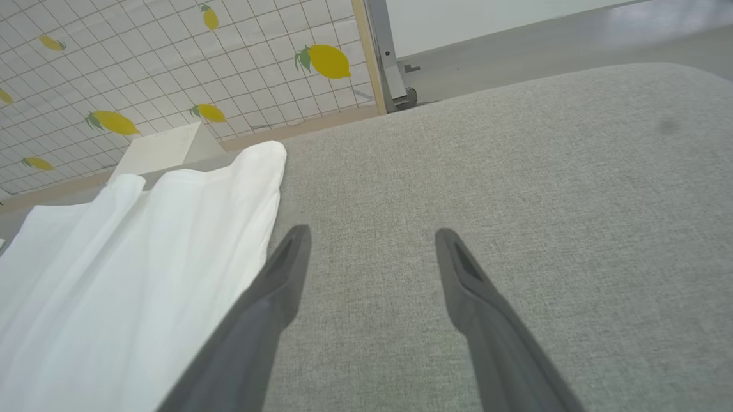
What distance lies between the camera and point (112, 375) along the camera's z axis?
0.576ft

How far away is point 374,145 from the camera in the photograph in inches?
10.25

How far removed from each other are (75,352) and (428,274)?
227 mm

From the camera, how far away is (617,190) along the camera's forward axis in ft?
0.610

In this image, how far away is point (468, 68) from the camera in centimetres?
88.7

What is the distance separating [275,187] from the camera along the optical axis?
240 mm

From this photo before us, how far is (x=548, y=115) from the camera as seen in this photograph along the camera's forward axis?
0.787 feet

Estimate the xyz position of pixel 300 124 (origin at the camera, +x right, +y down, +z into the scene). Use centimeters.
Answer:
(-16.7, -20.7, 79.6)

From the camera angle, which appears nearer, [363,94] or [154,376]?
[154,376]

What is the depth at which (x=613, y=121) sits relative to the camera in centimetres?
22.3

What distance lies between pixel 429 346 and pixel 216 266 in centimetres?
14.6

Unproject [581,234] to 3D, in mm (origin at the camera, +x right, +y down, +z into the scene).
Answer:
(118, 16, 172)

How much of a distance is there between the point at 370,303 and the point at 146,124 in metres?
0.860

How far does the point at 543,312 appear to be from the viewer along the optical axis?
5.96 inches

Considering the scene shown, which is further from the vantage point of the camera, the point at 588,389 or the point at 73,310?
the point at 73,310

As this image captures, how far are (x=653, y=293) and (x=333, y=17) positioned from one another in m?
0.647

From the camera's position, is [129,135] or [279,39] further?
[129,135]
